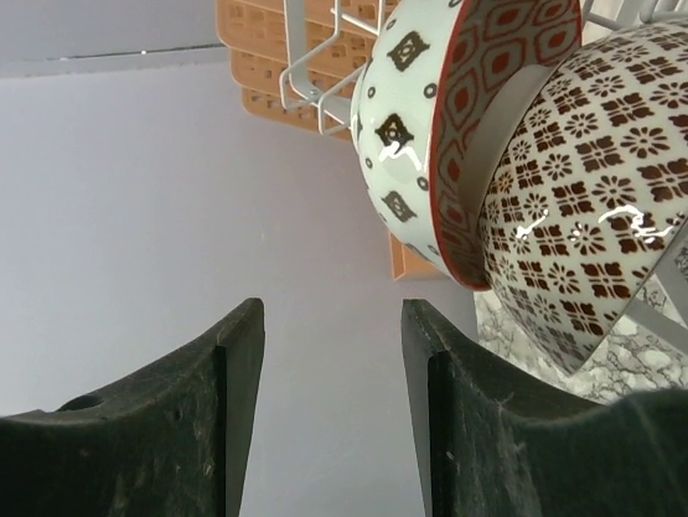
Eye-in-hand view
Question: What's the depth of the point at column 486, row 490 in this frame? Report lengths in centimetres. No need to be exact.
Answer: 6 cm

Question: Length of the straight line joining the point at column 251, row 340 and the point at column 175, row 163? Report lengths in centimetres. No need to be exact.
Answer: 57 cm

Question: Estimate how far from the lens the point at column 590, row 366 is. Report lengths in centimetres. No need to be exact.
Answer: 34 cm

Question: Estimate the distance from the camera to the point at column 657, row 253. Report lengths in centimetres. No need to be exact.
Answer: 10 cm

Question: I want to know how far the point at column 175, row 163 is from the camera. Report lengths in centimetres. No need to be exact.
Answer: 64 cm

